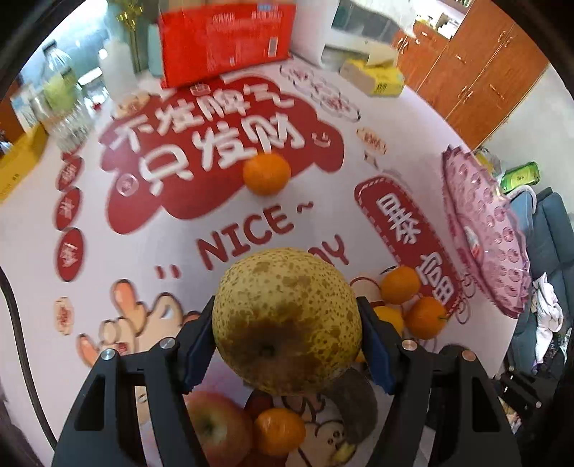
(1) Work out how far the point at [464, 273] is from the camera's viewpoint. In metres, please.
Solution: 0.245 meters
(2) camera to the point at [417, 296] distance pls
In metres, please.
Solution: 0.216 meters
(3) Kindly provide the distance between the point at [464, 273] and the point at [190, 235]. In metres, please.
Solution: 0.360 meters
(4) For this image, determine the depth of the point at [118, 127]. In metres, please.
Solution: 0.229 meters
